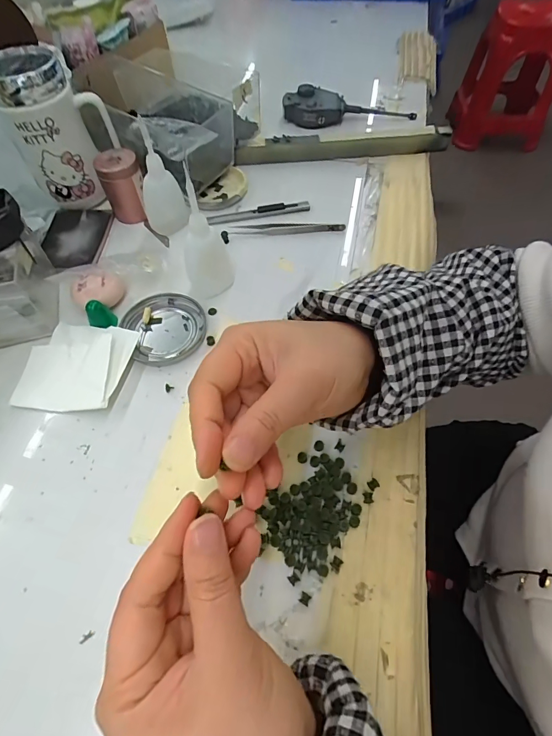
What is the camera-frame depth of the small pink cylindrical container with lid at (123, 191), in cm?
42.9
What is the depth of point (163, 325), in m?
0.35
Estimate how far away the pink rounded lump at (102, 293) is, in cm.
36.8
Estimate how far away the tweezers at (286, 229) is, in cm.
42.8
